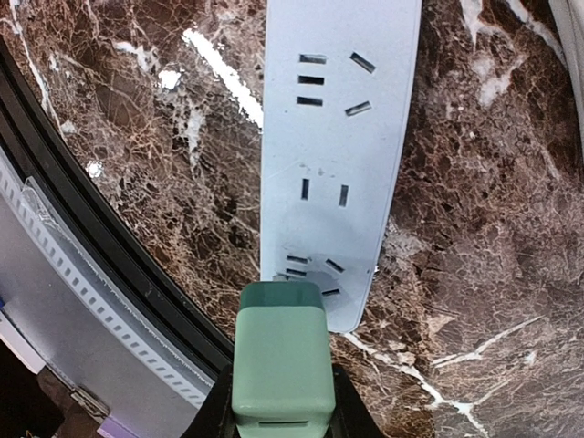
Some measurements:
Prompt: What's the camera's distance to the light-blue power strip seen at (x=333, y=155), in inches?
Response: 3.7

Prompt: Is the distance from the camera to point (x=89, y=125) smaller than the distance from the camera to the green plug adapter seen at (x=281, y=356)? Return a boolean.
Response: False

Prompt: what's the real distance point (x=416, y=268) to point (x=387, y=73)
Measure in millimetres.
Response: 91

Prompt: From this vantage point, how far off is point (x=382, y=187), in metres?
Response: 0.093

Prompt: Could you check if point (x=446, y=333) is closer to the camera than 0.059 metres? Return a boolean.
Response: False

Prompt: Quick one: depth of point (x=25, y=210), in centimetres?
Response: 20.4

